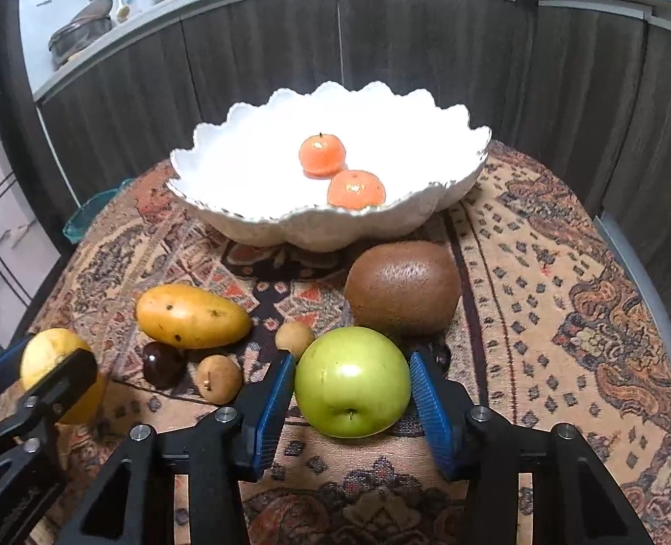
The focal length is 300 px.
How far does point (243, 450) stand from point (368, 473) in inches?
3.34

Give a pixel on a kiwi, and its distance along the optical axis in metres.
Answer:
(404, 287), 0.140 metres

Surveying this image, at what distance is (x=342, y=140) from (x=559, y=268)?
10.48 inches

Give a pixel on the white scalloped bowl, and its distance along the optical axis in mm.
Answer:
[260, 174], 299 mm

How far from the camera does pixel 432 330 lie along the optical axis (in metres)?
0.15

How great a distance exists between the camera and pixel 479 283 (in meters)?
0.19

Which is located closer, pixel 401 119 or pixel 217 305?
pixel 217 305

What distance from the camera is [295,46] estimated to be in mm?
552

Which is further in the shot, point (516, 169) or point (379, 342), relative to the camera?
point (516, 169)

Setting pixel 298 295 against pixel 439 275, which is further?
pixel 298 295

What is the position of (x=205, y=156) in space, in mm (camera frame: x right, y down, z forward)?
(-132, -116, 269)

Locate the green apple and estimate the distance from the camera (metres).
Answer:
(351, 382), 0.098 metres

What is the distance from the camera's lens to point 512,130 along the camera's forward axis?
2.009 feet

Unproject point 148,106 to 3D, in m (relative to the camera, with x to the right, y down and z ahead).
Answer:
(-0.565, -0.492, 0.675)

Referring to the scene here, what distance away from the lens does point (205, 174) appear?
259mm

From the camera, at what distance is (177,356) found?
16.1cm

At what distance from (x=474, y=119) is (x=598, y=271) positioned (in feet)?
1.94

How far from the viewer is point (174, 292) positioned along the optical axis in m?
0.16

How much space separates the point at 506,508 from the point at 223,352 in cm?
16.8

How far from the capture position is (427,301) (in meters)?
0.14

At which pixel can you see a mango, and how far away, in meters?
[192, 315], 0.151 meters
